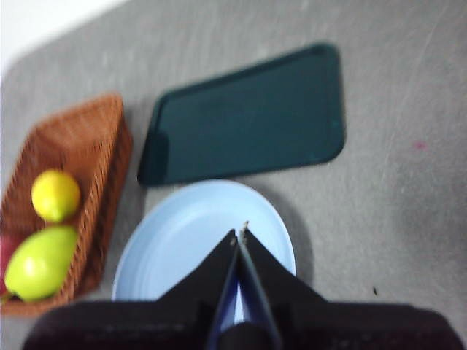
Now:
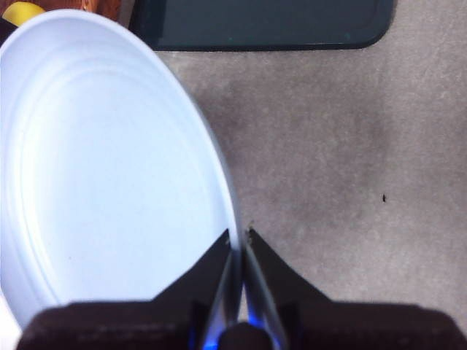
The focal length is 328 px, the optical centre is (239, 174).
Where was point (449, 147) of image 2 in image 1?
[420, 234]
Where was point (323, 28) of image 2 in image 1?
[292, 151]
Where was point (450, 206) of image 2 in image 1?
[437, 290]
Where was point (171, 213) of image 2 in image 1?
hidden
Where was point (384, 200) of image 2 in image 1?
[375, 293]
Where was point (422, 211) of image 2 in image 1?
[413, 299]
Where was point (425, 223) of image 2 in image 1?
hidden
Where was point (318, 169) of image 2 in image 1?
[310, 271]
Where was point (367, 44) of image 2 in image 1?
[329, 158]
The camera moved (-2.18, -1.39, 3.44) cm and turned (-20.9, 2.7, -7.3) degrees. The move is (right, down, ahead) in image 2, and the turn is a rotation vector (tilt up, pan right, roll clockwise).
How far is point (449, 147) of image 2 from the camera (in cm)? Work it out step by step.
Same point in image 1: (420, 234)
Lens distortion: small
Without the rotation = (420, 234) rotated by (20.9, -2.7, 7.3) degrees = (397, 134)
Shift in x = 397 − 449 = -52 px
Pixels from centre = 397 − 239 = 158 px
Depth = (focal length × move right − pixels from centre × move ahead) / shift = (328 × (-2.18) − 158 × 3.44) / (-52) = (-715.04 − 543.52) / (-52) = -1258.56 / (-52) = 24.2 cm
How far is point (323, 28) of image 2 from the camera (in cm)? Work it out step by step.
Same point in image 1: (292, 151)
Lens distortion: small
Without the rotation = (292, 151) rotated by (20.9, -2.7, 7.3) degrees = (291, 30)
Shift in x = 291 − 323 = -32 px
Pixels from centre = 291 − 239 = 52 px
Depth = (focal length × move right − pixels from centre × move ahead) / shift = (328 × (-2.18) − 52 × 3.44) / (-32) = (-715.04 − 178.88) / (-32) = -893.92 / (-32) = 27.9 cm
